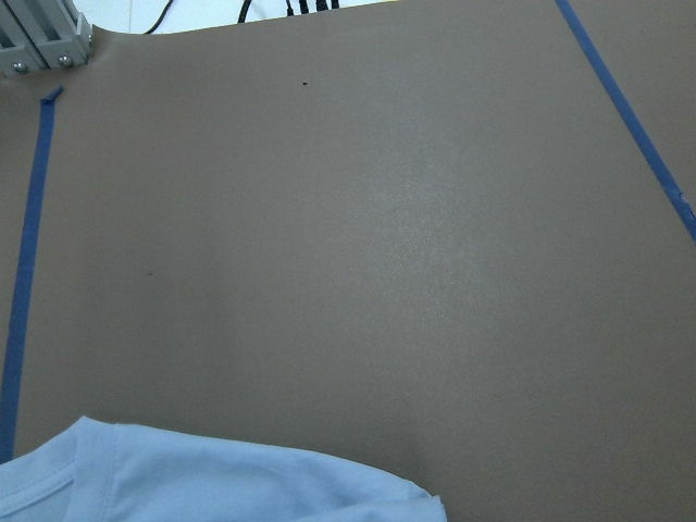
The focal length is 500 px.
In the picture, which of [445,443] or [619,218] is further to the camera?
[619,218]

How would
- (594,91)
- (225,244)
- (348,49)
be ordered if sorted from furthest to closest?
(348,49) → (594,91) → (225,244)

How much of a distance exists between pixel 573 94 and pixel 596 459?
0.247 meters

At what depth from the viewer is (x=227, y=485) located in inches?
9.41

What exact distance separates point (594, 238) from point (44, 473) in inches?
12.72

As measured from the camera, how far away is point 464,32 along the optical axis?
1.286 feet

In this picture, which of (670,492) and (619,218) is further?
(619,218)

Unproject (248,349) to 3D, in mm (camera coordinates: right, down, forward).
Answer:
(-55, 49, 273)

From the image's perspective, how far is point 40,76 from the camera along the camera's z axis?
1.238 feet

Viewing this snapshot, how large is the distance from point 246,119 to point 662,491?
32.5cm

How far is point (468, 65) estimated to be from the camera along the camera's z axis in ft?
1.225

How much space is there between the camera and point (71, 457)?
0.814ft

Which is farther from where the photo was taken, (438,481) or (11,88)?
(11,88)

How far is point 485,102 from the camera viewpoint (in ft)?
1.167

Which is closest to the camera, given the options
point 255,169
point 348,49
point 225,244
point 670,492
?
point 670,492

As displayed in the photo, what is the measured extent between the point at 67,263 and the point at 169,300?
0.070m

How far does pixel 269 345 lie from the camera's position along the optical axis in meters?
0.274

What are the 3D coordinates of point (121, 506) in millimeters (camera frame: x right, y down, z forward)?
(-108, 117, 237)

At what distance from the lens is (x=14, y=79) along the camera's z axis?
0.376 meters

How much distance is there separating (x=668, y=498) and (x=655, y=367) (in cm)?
6.4

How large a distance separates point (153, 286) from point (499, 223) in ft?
0.688

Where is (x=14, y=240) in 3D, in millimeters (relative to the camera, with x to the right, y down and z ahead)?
(-207, -11, 310)

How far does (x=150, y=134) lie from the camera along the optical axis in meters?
0.350
